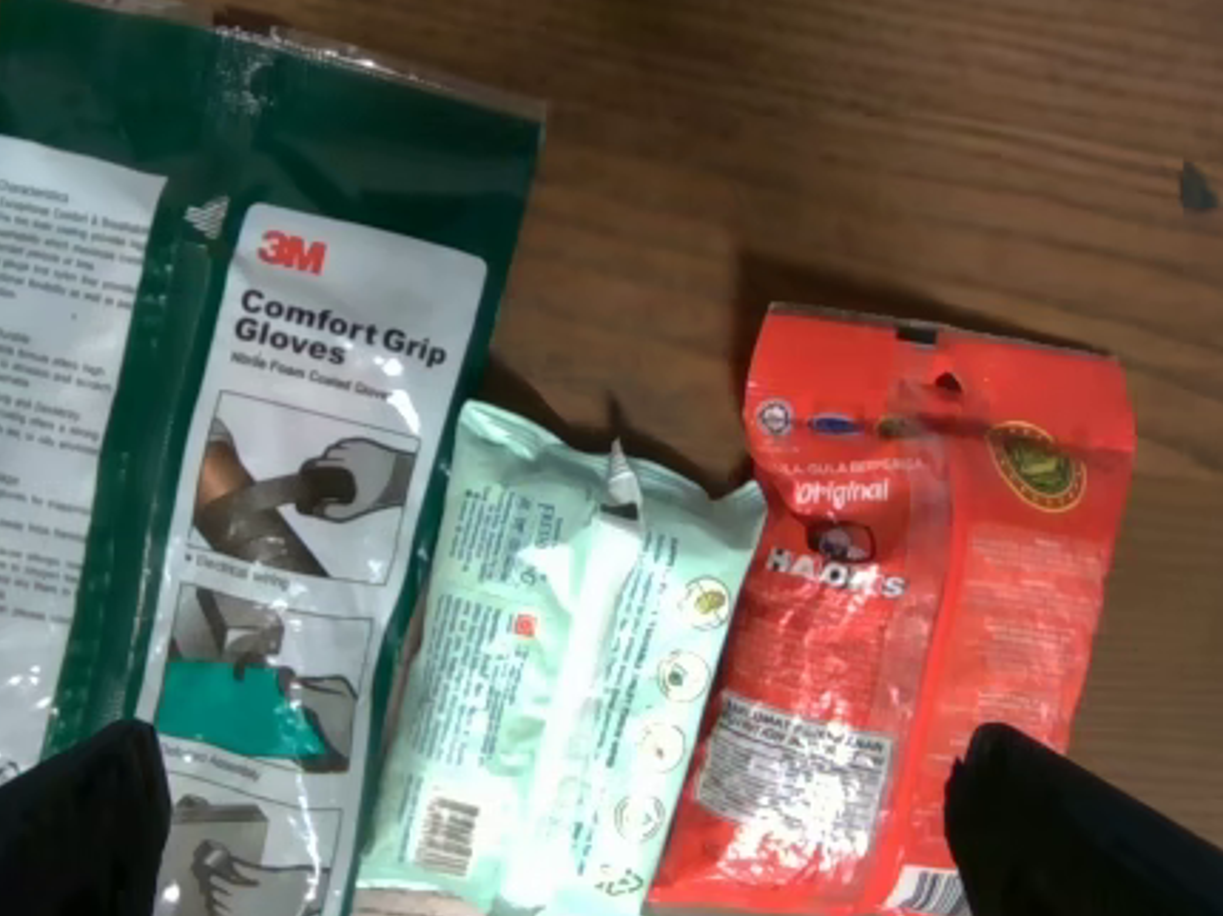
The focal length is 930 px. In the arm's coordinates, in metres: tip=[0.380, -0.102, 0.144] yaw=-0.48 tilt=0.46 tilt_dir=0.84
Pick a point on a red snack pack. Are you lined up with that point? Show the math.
Red snack pack: at (940, 436)
Going straight down, the gripper lands at: (482, 581)
Offset right in the image ≈ 0.113 m
Offset up in the image ≈ 0.036 m
Image right, in the arm's axes = (cos(yaw), sin(yaw)) = (cos(-0.48), sin(-0.48)) = (0.887, -0.462)
Image up, in the arm's axes = (-sin(yaw), cos(yaw)) = (0.462, 0.887)
Move = offset right × image right + offset up × image up = 0.113 × (0.887, -0.462) + 0.036 × (0.462, 0.887) = (0.117, -0.020) m
Goal = tip + move = (0.380, -0.102) + (0.117, -0.020) = (0.497, -0.122) m
Distance to move = √(0.117² + (-0.020)²) = 0.119 m
Lined up (within 0.02 m)? 0.119 ≥ 0.02, so no
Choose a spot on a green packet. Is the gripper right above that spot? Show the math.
Green packet: at (593, 556)
Going straight down, the gripper lands at: (482, 581)
Offset right in the image ≈ 0.026 m
Offset up in the image ≈ 0.007 m
Image right, in the arm's axes = (cos(yaw), sin(yaw)) = (cos(-0.48), sin(-0.48)) = (0.887, -0.462)
Image up, in the arm's axes = (-sin(yaw), cos(yaw)) = (0.462, 0.887)
Move = offset right × image right + offset up × image up = 0.026 × (0.887, -0.462) + 0.007 × (0.462, 0.887) = (0.026, -0.006) m
Goal = tip + move = (0.380, -0.102) + (0.026, -0.006) = (0.406, -0.108) m
Distance to move = √(0.026² + (-0.006)²) = 0.027 m
Lined up (within 0.02 m)? 0.027 ≥ 0.02, so no
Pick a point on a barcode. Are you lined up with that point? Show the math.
Barcode: at (447, 829)
Going straight down, the gripper lands at: (482, 581)
Offset right in the image ≈ -0.008 m
Offset up in the image ≈ -0.063 m
Image right, in the arm's axes = (cos(yaw), sin(yaw)) = (cos(-0.48), sin(-0.48)) = (0.887, -0.462)
Image up, in the arm's axes = (-sin(yaw), cos(yaw)) = (0.462, 0.887)
Move = offset right × image right + offset up × image up = -0.008 × (0.887, -0.462) + (-0.063) × (0.462, 0.887) = (-0.036, -0.052) m
Goal = tip + move = (0.380, -0.102) + (-0.036, -0.052) = (0.344, -0.154) m
Distance to move = √((-0.036)² + (-0.052)²) = 0.063 m
Lined up (within 0.02 m)? 0.063 ≥ 0.02, so no
